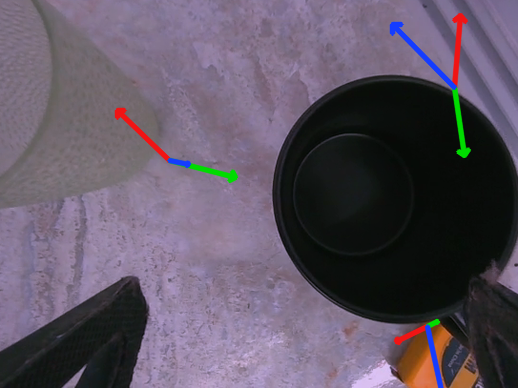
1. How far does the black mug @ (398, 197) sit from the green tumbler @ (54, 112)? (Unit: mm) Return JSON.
{"value_mm": 168}
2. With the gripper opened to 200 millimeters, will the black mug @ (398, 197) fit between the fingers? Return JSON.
{"value": true}
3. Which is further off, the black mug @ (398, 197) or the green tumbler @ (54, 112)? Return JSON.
{"value": "black mug"}
